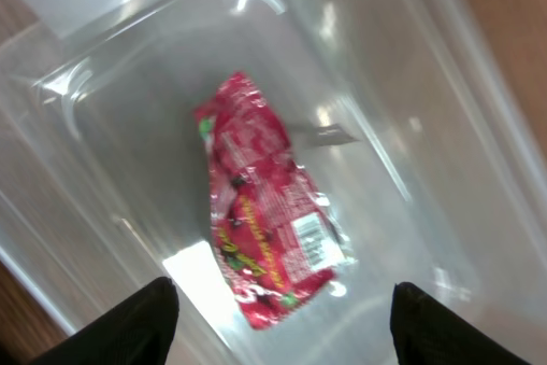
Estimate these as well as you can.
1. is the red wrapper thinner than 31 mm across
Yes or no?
No.
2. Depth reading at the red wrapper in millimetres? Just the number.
196
